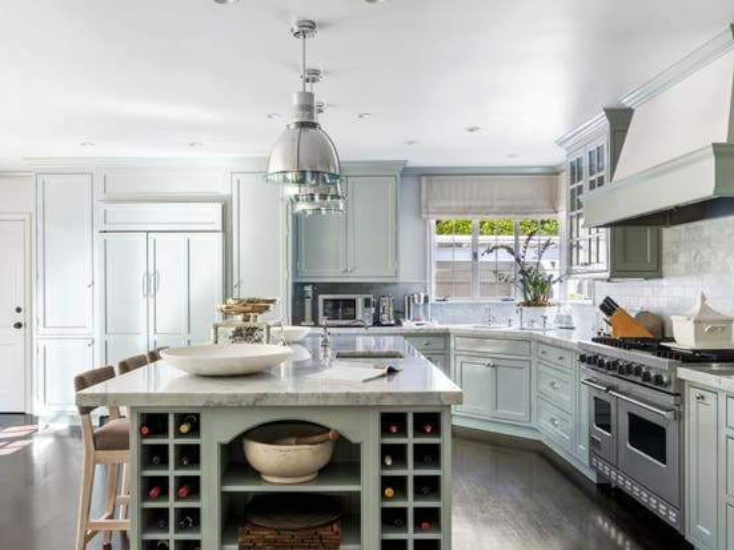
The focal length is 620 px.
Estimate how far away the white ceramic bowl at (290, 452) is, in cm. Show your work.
Edges: (243, 451), (334, 451)
Actual size ≈ 32.1 cm
Size in the image = 334 - 243 = 91 px
Distance = focal length · actual size / size in the image = 620 · 32.1 / 91 = 218.7 cm
